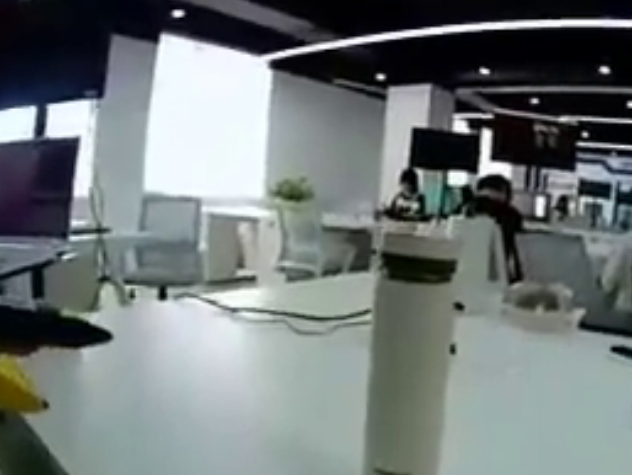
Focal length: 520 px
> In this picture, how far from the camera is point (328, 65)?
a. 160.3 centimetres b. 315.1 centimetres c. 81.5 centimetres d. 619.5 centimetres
d. 619.5 centimetres
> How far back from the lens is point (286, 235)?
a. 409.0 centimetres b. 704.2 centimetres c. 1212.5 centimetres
a. 409.0 centimetres
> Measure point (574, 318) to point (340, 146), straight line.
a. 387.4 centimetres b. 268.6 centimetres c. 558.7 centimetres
c. 558.7 centimetres
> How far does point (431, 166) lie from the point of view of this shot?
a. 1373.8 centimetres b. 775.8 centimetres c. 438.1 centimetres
c. 438.1 centimetres
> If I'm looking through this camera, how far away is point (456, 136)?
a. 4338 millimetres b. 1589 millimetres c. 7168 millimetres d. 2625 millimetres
a. 4338 millimetres
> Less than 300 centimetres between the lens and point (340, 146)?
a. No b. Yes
a. No
